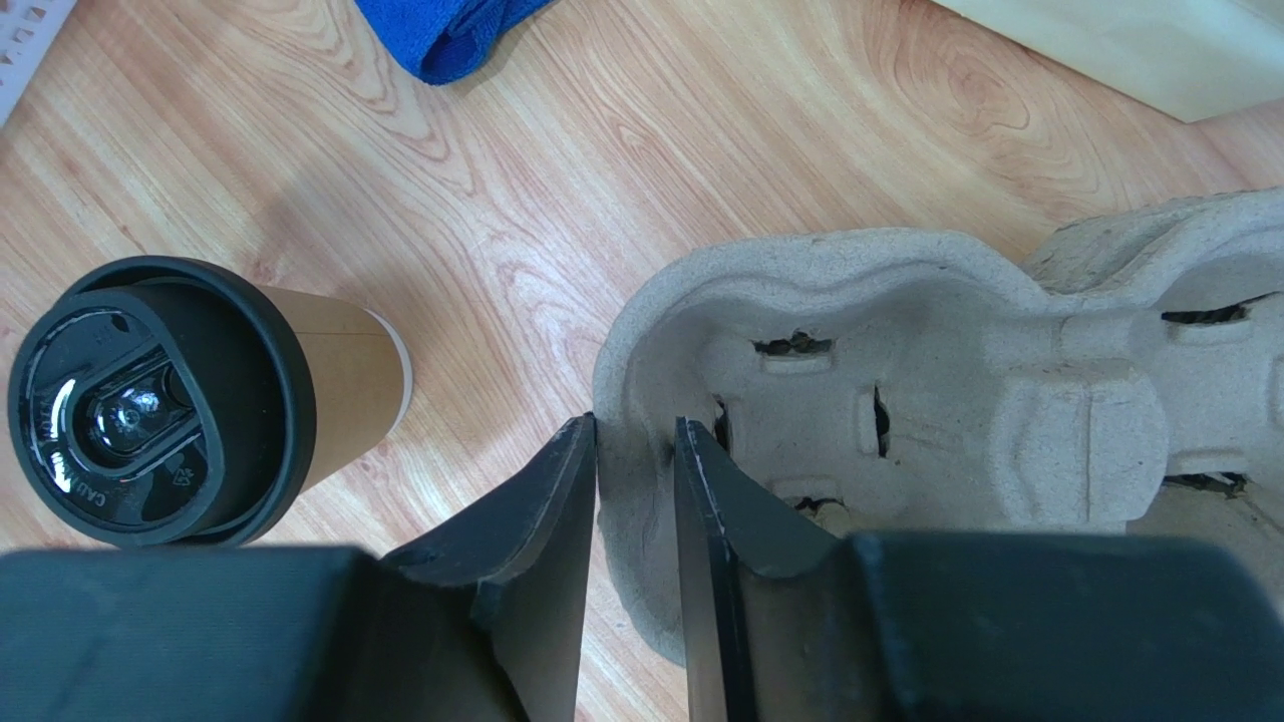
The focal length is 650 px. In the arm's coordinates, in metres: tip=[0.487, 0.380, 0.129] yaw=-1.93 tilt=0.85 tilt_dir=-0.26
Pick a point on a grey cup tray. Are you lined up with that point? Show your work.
Grey cup tray: at (905, 391)
Where the gripper would land, going straight down: (631, 432)
Offset right in the picture ≈ 0.072 m
Offset up in the picture ≈ 0.006 m
Picture right, in the arm's axes = (cos(yaw), sin(yaw)) = (cos(-1.93), sin(-1.93)) = (-0.352, -0.936)
Picture up, in the arm's axes = (-sin(yaw), cos(yaw)) = (0.936, -0.352)
Move = offset right × picture right + offset up × picture up = 0.072 × (-0.352, -0.936) + 0.006 × (0.936, -0.352) = (-0.020, -0.070) m
Goal = tip + move = (0.487, 0.380) + (-0.020, -0.070) = (0.467, 0.310) m
Distance to move = √((-0.020)² + (-0.070)²) = 0.073 m
Lined up (within 0.02 m)? 0.073 ≥ 0.02, so no
